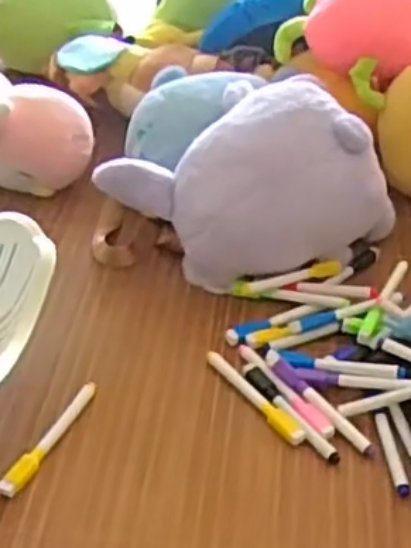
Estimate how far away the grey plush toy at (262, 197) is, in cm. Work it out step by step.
Endpoints: (92, 173), (394, 224)
Actual span ≈ 28.7 cm
Apparent span = √((394 − 92)² + (224 − 173)²) = 306 px
Focal length ≈ 840 px
Depth = focal length × actual span / apparent span = 840 × 28.7 / 306 = 78.8 cm
